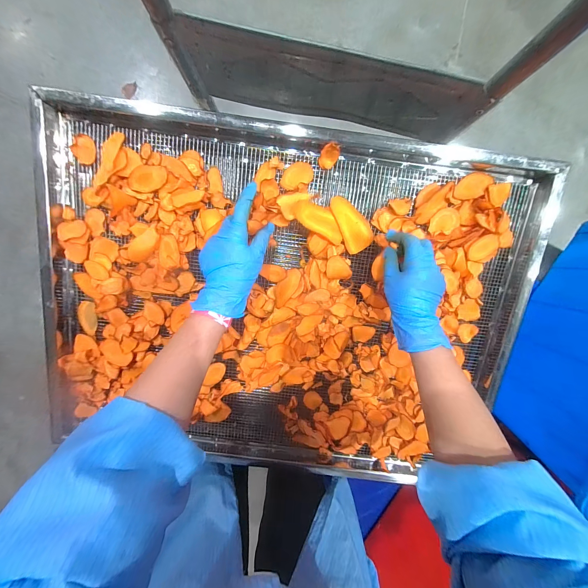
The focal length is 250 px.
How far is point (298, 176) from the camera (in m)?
0.383
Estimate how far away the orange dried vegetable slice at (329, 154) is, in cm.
38.2
